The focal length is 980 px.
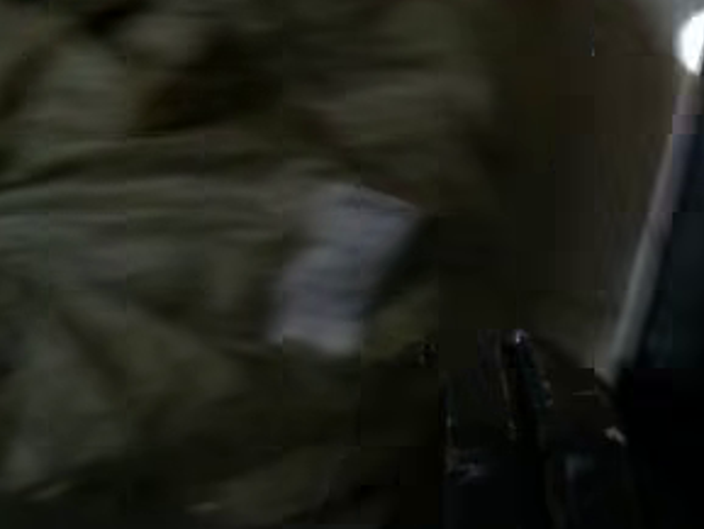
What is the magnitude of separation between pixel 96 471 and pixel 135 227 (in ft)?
0.621

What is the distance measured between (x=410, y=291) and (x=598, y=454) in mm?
694

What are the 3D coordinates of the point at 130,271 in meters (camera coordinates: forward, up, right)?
(0.732, -0.005, -0.161)

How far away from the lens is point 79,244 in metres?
0.728

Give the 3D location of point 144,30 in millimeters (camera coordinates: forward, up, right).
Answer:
(696, 164, -144)

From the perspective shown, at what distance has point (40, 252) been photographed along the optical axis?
73.4cm

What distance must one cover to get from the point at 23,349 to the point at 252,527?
9.83 inches

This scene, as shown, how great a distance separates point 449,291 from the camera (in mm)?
791

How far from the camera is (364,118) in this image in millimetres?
735

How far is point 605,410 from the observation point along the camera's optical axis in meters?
0.085

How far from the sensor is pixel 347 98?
0.736m

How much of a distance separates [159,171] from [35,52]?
114 millimetres

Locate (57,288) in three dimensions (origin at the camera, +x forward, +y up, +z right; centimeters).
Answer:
(73.9, -1.8, -21.5)

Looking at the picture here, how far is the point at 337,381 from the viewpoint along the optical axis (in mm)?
774

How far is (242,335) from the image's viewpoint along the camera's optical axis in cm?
75.0

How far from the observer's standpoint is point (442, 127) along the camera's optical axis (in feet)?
2.409

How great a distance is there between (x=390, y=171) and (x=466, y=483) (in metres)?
0.657

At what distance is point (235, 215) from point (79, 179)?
11.1 centimetres
